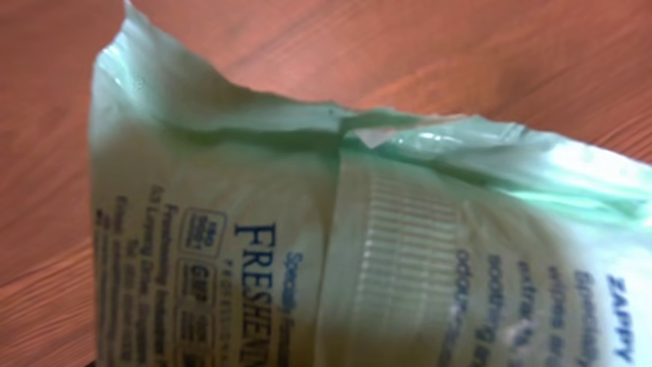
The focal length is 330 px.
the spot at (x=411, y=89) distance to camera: 34.7 cm
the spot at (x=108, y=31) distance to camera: 30.0 cm
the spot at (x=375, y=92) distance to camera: 34.1 cm
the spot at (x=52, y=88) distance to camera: 29.8 cm
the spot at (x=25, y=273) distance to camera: 30.8 cm
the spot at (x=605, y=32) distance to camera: 37.4 cm
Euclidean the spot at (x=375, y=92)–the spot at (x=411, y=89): 3.9 cm
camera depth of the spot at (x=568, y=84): 37.4 cm
